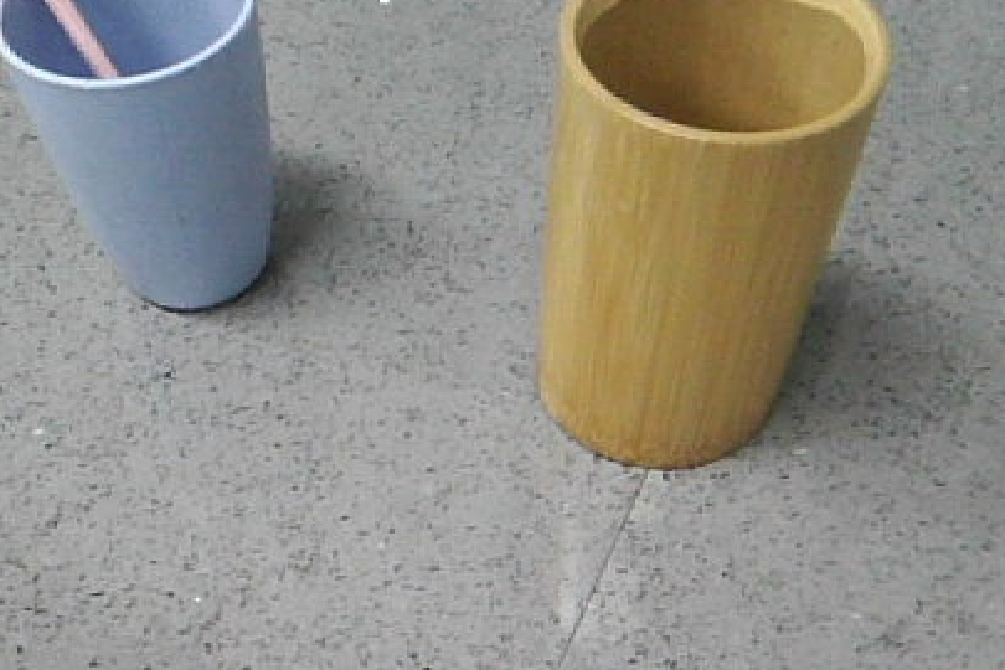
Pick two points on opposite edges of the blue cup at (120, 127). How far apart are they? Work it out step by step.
Actual span ≈ 6.9 cm
Opposite edges: (40, 136), (267, 112)
Span in the image = √((267 − 40)² + (136 − 112)²) = 228 px
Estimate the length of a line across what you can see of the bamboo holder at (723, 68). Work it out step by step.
Actual span ≈ 7.6 cm
Opposite edges: (554, 157), (824, 250)
Span in the image = √((824 − 554)² + (250 − 157)²) = 286 px
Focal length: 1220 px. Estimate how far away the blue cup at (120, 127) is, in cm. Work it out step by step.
Depth = focal length × actual span ÷ span in the image = 1220 × 6.9 ÷ 228 = 36.9 cm
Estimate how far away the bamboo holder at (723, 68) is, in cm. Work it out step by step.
Depth = focal length × actual span ÷ span in the image = 1220 × 7.6 ÷ 286 = 32.4 cm
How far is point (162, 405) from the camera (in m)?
0.414
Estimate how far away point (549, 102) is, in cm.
49.7
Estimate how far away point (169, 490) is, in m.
0.394
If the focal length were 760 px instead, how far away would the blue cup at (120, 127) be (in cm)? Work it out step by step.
Depth = focal length × actual span ÷ span in the image = 760 × 6.9 ÷ 228 = 23.0 cm
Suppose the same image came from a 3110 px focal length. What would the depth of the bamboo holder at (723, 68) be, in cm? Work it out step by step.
Depth = focal length × actual span ÷ span in the image = 3110 × 7.6 ÷ 286 = 82.6 cm
